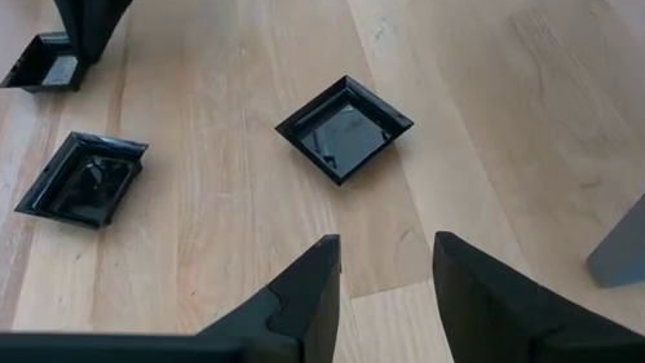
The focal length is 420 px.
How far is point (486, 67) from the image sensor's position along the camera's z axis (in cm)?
28.7

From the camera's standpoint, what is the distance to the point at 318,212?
248 mm

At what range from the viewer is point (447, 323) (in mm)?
92

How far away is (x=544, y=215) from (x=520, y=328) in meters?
0.189

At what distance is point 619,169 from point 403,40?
0.170 m

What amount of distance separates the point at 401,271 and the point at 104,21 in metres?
0.291

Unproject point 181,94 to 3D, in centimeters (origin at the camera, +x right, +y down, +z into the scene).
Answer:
(-10.6, -6.5, 31.8)

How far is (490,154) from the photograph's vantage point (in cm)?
25.0

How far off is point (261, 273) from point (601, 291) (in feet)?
0.578

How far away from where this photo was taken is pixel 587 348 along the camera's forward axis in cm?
4.7

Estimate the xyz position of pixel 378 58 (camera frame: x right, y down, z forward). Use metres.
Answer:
(0.042, -0.091, 0.307)

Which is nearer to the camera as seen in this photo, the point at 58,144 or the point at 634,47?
the point at 634,47

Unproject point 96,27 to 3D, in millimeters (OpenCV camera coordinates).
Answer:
(-174, -119, 328)

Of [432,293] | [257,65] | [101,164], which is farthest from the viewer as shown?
[257,65]

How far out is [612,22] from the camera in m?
0.291

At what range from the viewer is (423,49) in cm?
30.5

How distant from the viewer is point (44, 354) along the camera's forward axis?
0.117 ft

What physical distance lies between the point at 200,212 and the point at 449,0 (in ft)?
0.826

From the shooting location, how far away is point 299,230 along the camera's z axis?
0.244 m

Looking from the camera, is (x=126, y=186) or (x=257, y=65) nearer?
(x=126, y=186)

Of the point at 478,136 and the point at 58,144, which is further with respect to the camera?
the point at 58,144

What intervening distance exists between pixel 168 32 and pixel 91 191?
15.8 cm

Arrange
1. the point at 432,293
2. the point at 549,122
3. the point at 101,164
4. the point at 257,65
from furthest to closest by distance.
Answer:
1. the point at 257,65
2. the point at 101,164
3. the point at 549,122
4. the point at 432,293
